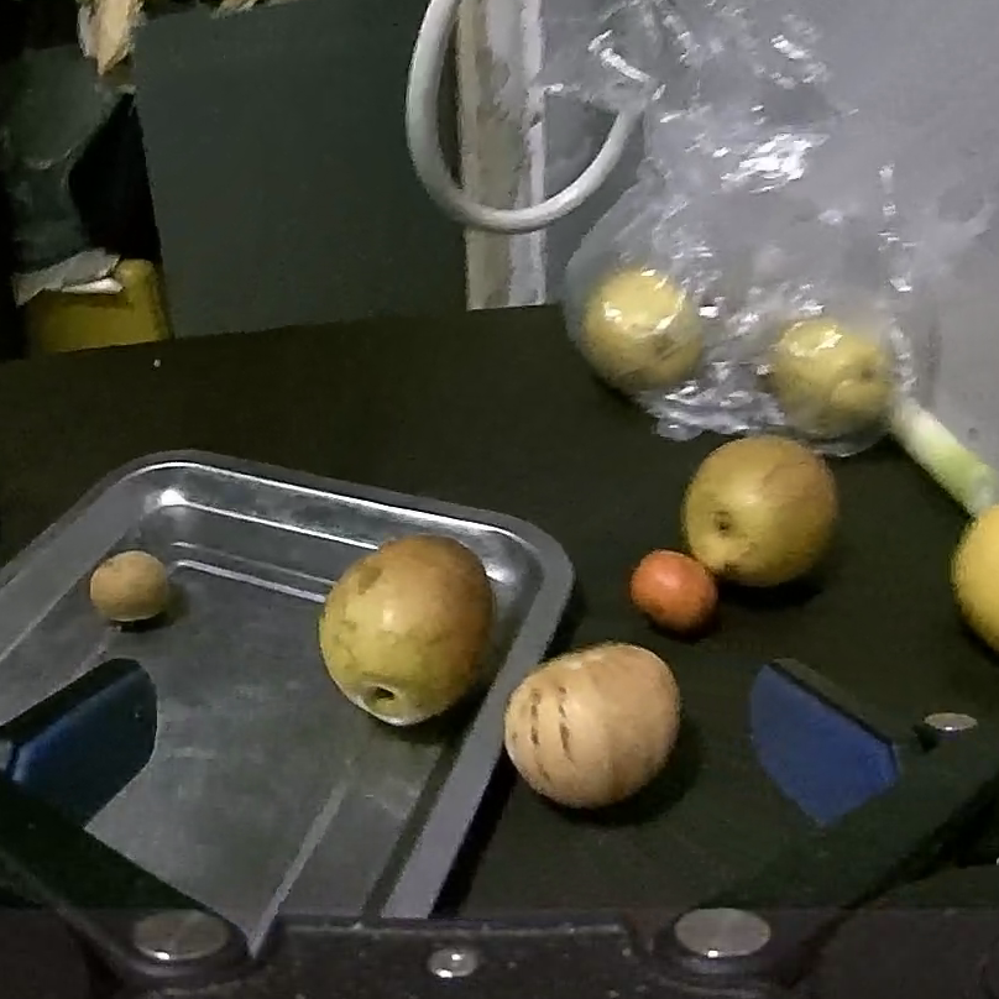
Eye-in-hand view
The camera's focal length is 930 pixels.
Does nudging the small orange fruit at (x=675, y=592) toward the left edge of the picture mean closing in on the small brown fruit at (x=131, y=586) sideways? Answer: yes
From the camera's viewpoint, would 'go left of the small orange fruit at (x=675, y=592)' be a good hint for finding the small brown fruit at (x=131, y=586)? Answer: yes
